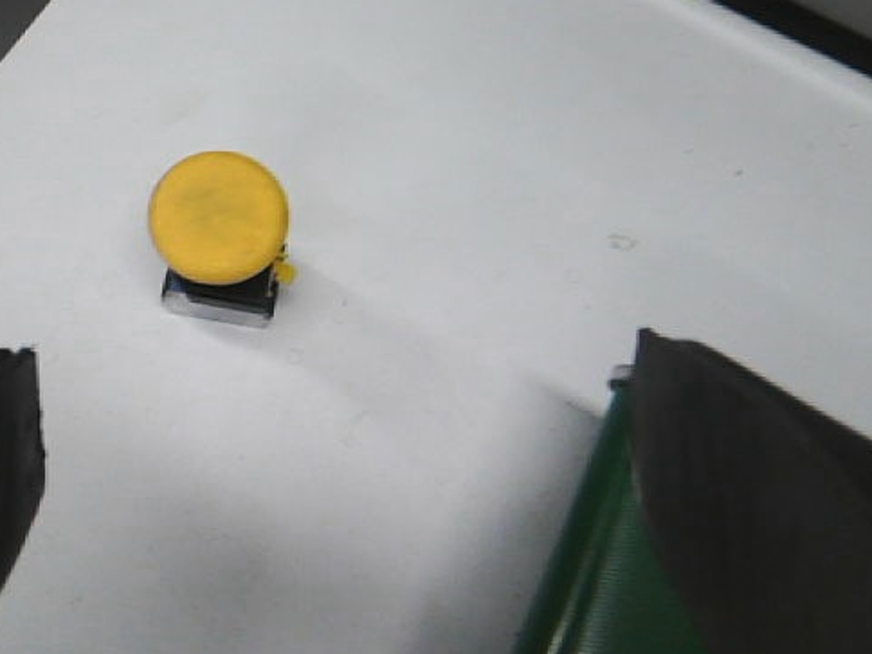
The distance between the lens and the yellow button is 237 mm.
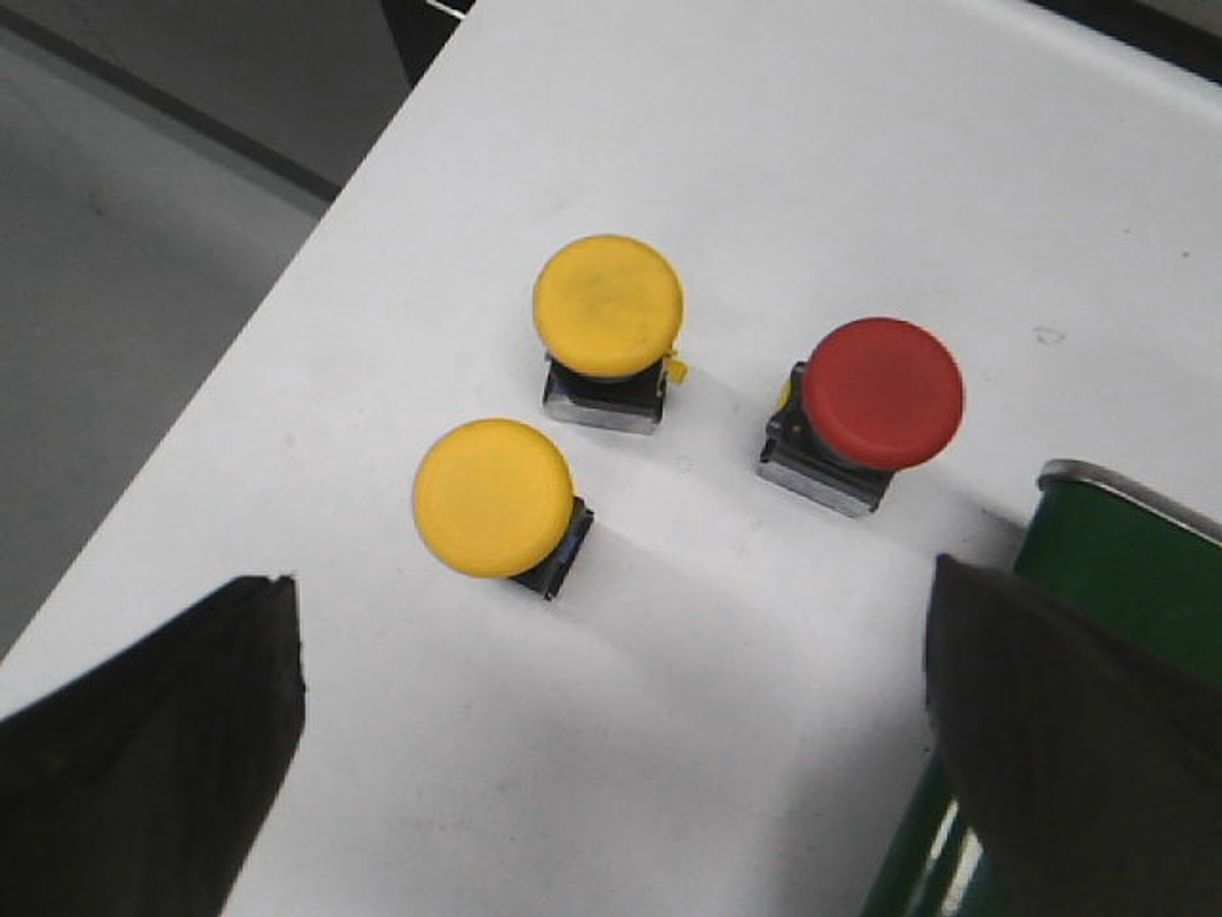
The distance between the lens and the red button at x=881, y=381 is 226 mm.
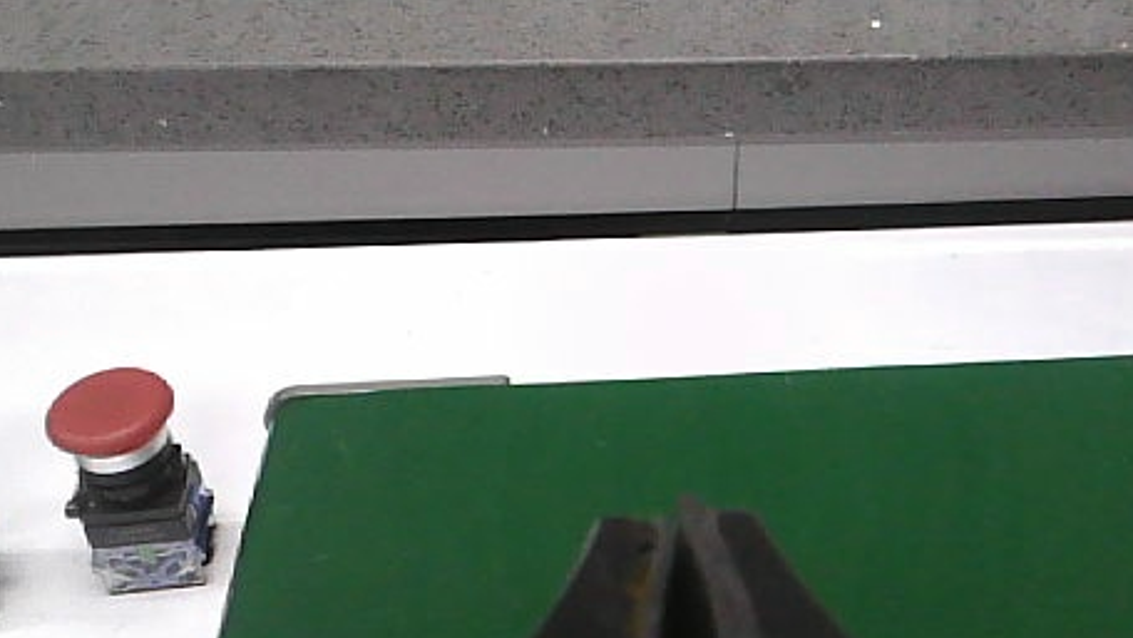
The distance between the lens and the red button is 389 mm.
